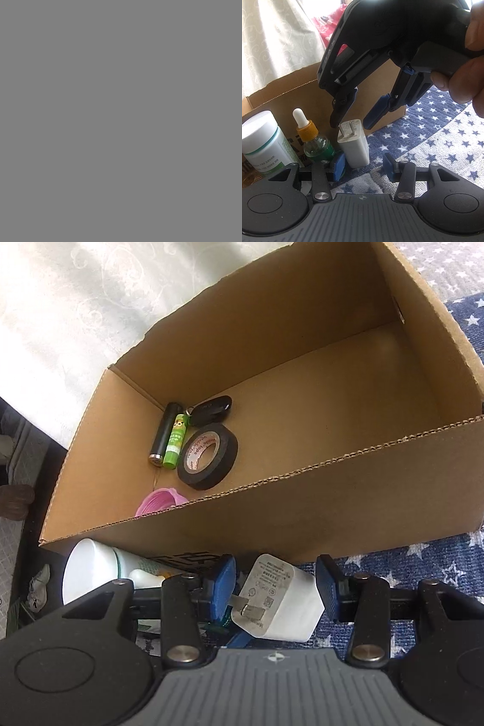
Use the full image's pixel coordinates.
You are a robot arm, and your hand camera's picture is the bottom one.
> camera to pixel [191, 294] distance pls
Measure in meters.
0.711 m
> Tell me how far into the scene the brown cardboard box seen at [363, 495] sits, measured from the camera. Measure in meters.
0.107 m
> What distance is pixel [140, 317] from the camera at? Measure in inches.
21.5 in
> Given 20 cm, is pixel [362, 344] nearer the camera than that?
No
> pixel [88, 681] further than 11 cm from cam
No
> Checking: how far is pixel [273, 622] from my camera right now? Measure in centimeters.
14.9 cm
